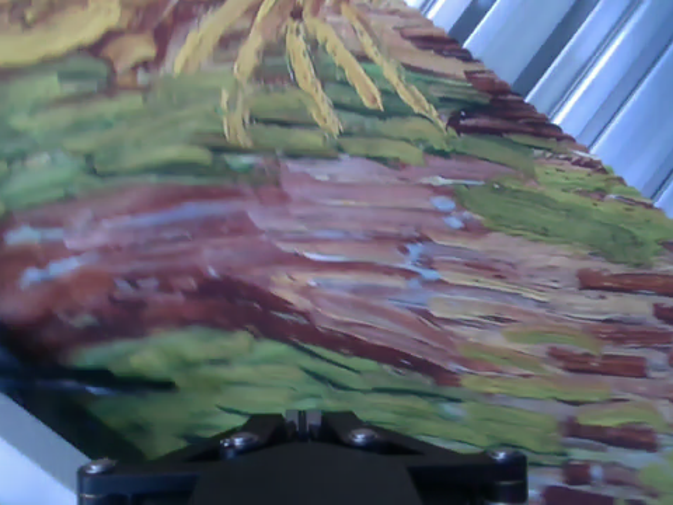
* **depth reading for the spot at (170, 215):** 30.5 cm
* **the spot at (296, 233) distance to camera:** 30.7 cm
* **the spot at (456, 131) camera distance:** 30.7 cm
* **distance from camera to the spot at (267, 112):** 30.5 cm
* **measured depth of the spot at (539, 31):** 30.8 cm
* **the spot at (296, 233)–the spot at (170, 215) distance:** 6.2 cm
